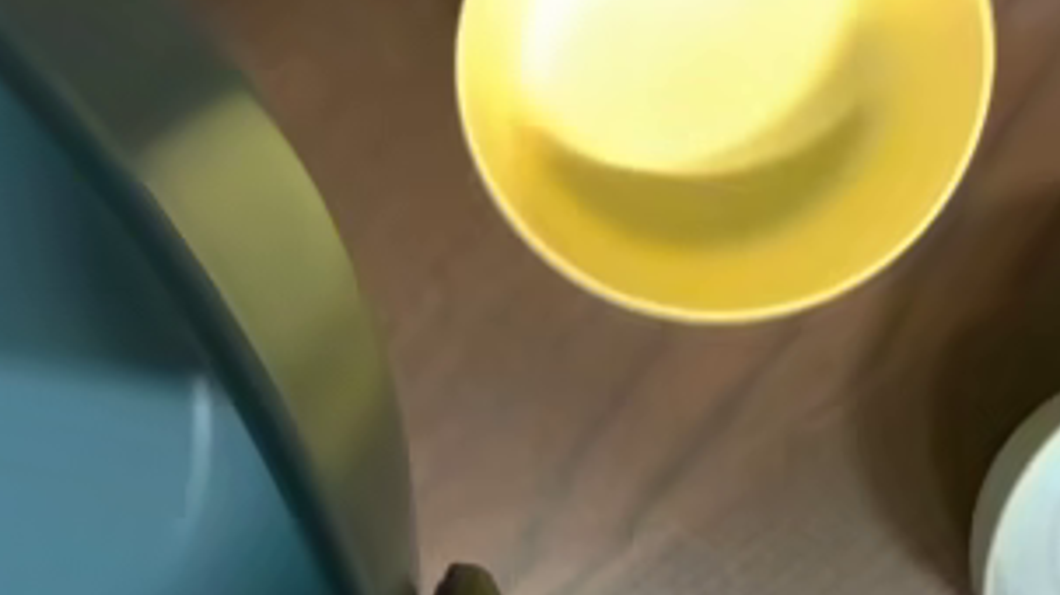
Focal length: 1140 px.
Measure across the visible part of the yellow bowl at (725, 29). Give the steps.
Actual size ≈ 12.0 cm
Edges: (460, 57), (991, 57)
Size in pixels = 991 - 460 = 531 px
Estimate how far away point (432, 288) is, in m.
0.318
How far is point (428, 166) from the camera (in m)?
0.317
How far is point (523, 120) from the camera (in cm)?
30.3
